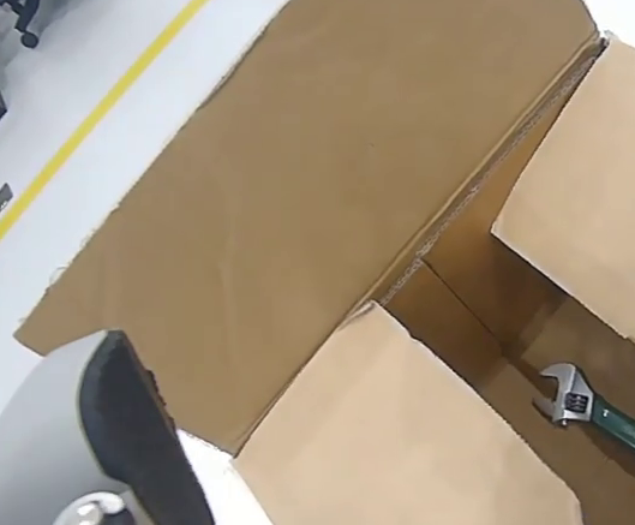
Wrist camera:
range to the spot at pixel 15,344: 195.2 centimetres.
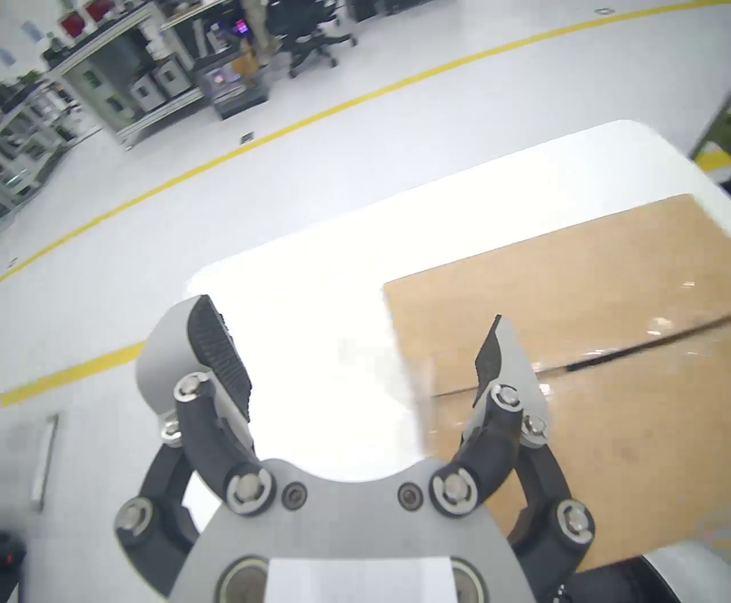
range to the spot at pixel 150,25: 230.4 centimetres.
